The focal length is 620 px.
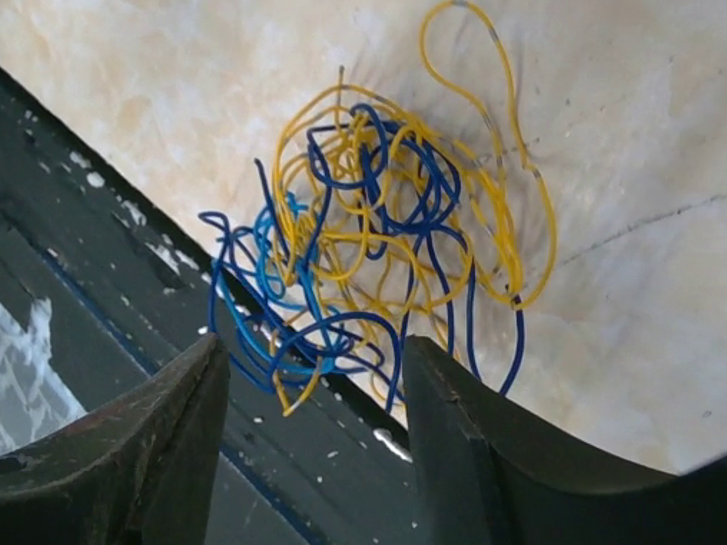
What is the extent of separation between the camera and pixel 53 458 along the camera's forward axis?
73 millimetres

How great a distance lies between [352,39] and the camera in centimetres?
20.7

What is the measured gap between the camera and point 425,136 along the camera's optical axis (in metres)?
0.194

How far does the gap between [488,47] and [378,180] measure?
5.2 cm

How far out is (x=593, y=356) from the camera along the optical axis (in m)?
0.184

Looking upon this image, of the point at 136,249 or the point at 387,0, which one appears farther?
the point at 136,249

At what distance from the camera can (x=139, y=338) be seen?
29.2 centimetres

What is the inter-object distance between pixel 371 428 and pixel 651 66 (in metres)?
0.149

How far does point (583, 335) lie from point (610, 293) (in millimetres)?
15

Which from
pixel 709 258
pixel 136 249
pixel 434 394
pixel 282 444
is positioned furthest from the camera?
pixel 136 249

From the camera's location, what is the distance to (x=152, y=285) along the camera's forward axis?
0.282 metres

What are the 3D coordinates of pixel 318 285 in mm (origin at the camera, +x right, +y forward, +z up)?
(-16, 222, -5)

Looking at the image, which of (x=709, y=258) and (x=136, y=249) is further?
(x=136, y=249)

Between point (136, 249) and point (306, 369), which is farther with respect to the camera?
point (136, 249)

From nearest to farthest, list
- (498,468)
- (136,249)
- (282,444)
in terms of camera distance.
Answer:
(498,468) < (282,444) < (136,249)

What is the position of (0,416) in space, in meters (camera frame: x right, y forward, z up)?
(-0.224, 0.372, -0.089)

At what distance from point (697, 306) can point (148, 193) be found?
0.220m

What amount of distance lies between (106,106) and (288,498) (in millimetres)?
195

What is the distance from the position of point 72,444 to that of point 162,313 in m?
0.210

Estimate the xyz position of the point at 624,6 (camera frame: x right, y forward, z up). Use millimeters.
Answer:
(69, 164, 70)

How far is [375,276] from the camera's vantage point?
0.217 metres

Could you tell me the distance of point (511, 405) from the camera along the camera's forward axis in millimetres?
99

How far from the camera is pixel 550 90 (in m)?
0.177
